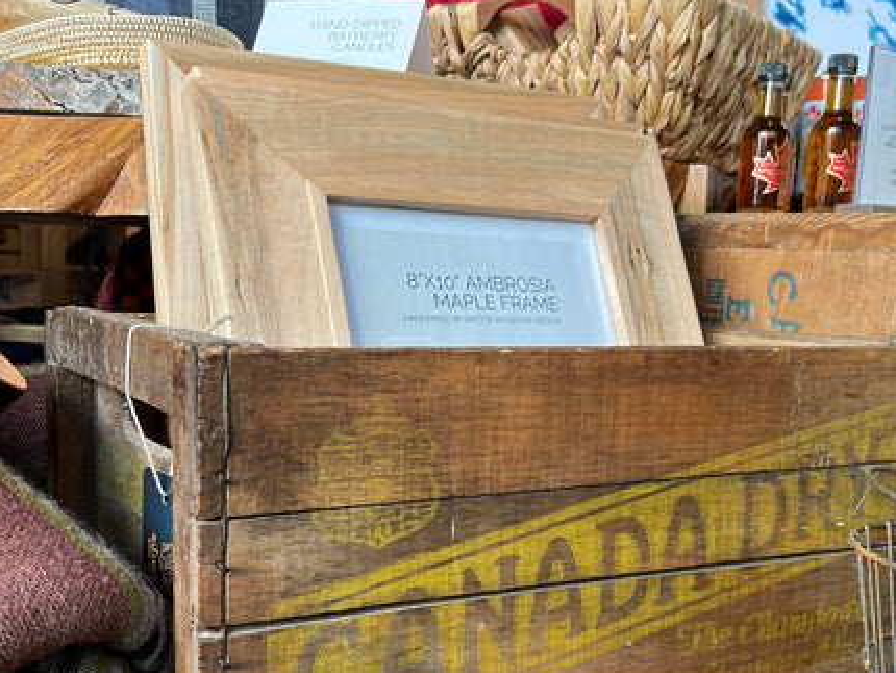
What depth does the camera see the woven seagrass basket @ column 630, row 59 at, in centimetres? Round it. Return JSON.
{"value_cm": 113}
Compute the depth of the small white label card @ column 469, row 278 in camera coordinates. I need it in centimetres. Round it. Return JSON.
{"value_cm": 95}
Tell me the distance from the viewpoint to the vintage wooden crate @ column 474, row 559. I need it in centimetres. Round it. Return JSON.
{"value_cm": 83}
